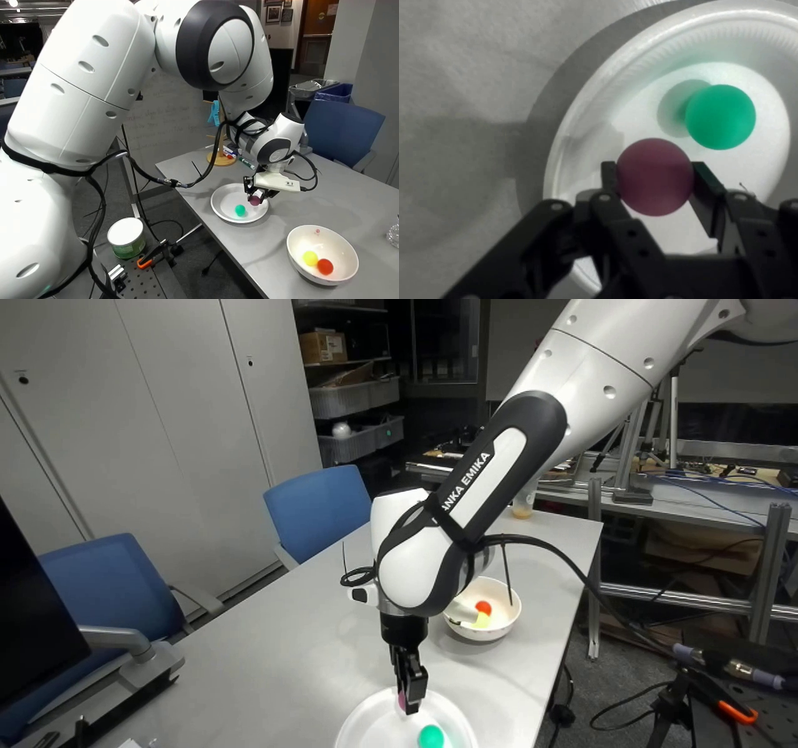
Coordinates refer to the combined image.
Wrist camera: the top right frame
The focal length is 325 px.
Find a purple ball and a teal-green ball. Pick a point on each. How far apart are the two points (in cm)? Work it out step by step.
Purple ball: at (653, 188), depth ≈ 14.7 cm
Teal-green ball: at (721, 117), depth ≈ 18.0 cm
Difference in the image plane ≈ 5.5 cm
Depth difference = 18.0 - 14.7 = 3.3 cm
Straight-line distance = √(difference in the image plane² + depth difference²) = √(5.5² + 3.3²) = 6.4 cm
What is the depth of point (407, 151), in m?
0.183
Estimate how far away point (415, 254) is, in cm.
21.0
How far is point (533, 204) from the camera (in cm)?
21.4
